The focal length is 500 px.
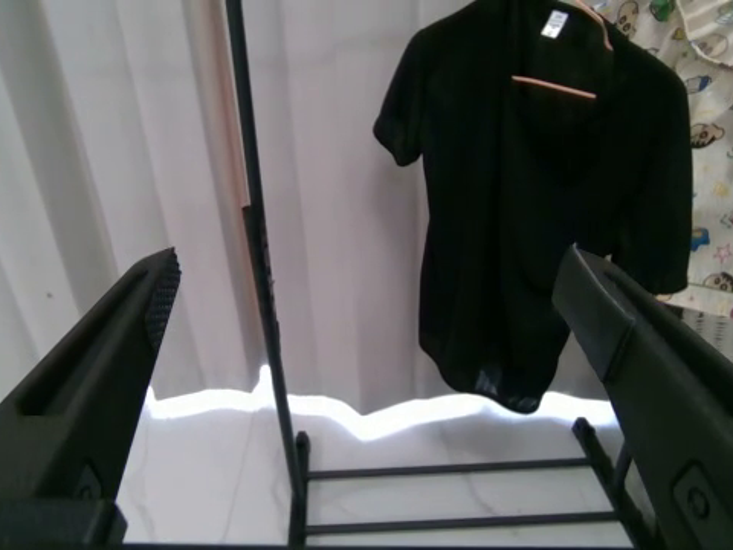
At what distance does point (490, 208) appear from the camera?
80.5 centimetres

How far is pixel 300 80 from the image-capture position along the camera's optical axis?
1.026 meters

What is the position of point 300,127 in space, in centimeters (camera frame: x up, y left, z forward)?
(32.0, 14.7, 107.1)

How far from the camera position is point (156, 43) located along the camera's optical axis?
3.223 feet

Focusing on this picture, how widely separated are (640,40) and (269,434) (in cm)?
114.4

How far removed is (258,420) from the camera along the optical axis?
52.41 inches

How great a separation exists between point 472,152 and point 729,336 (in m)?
0.646

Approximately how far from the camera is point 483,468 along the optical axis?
1.201 metres

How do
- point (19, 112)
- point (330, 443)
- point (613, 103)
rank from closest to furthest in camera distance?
point (613, 103)
point (19, 112)
point (330, 443)

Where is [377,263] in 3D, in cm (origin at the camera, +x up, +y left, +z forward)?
(2.7, -2.3, 120.4)

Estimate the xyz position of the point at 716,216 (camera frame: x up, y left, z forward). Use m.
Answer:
(0.083, -0.492, 0.739)

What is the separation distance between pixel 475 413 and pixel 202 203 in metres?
0.891

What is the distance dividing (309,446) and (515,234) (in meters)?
0.785

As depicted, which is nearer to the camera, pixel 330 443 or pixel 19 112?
pixel 19 112

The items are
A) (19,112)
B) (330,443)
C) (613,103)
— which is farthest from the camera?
(330,443)

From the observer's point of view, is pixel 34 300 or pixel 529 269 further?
pixel 34 300

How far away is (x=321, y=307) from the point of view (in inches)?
50.05

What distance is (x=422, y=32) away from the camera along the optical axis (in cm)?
78.4

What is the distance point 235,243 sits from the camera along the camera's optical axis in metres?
1.207

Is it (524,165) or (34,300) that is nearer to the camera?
(524,165)

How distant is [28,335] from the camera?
3.894 feet

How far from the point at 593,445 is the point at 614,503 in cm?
15.6

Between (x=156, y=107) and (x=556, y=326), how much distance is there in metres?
0.904
